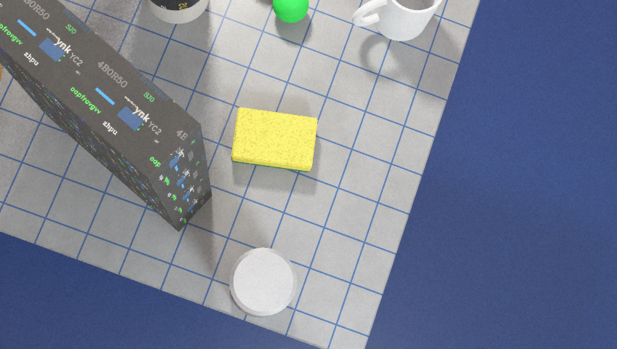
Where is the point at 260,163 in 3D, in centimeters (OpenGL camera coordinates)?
(-5.4, 1.2, -88.8)

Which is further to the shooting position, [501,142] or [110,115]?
[501,142]

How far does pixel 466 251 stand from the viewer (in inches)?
64.75

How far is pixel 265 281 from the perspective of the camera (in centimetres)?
75.3

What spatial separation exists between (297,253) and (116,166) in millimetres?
254

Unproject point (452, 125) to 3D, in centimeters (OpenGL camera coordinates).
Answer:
(31.3, 10.7, -169.6)

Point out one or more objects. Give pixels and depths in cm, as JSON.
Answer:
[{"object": "mug", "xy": [396, 17], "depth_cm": 88.4}, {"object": "can", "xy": [263, 282], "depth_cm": 75.3}, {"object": "sponge", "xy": [274, 139], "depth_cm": 88.0}, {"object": "box", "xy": [107, 106], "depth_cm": 57.0}]

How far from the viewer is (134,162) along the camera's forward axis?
56.4 centimetres

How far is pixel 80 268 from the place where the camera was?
61.54 inches

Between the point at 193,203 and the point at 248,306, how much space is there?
0.445 ft

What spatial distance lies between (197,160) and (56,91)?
140mm

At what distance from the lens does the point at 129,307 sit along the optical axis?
155.8 cm

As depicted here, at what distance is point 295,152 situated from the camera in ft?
2.885

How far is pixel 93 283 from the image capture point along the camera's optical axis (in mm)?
1560

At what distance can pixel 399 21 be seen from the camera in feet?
2.922

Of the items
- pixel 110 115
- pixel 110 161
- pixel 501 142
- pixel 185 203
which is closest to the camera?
pixel 110 115

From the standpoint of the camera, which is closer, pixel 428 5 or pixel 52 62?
pixel 52 62

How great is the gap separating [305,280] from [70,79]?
0.399 m
